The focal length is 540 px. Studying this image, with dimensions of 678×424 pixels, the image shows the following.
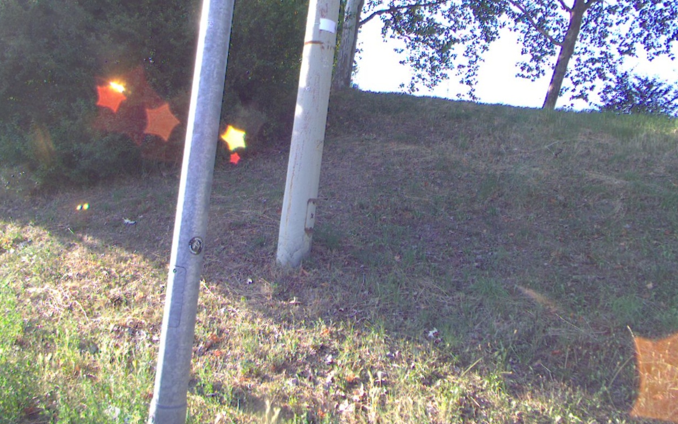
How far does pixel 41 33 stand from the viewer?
8538 millimetres

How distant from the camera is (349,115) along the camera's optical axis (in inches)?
485

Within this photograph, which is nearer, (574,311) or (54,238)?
(574,311)

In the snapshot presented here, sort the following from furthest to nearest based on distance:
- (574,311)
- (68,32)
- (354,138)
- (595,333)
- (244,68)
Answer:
(354,138)
(244,68)
(68,32)
(574,311)
(595,333)

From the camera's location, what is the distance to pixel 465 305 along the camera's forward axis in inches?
192

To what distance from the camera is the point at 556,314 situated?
476cm

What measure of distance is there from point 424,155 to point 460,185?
1.46 metres

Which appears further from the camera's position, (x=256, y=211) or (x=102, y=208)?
(x=102, y=208)

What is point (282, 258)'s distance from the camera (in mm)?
5556

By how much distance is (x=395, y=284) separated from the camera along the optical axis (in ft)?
17.2

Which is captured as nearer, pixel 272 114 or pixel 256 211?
pixel 256 211

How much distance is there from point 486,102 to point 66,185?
8.99 metres

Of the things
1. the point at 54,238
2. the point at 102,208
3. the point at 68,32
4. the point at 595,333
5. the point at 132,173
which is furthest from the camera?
the point at 132,173

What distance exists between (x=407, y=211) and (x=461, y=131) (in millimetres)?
4162

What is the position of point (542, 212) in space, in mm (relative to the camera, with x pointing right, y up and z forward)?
(2662, 1, 7202)

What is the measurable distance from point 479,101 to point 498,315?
9039 millimetres

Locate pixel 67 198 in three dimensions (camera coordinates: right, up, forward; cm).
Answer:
(-419, 19, 811)

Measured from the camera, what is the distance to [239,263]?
565 cm

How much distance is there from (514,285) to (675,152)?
549 cm

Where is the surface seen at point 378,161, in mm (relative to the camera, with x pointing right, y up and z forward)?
(683, 839, 9329)

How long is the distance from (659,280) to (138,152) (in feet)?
24.1

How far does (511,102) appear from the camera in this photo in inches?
475

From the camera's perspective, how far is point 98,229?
6869 mm
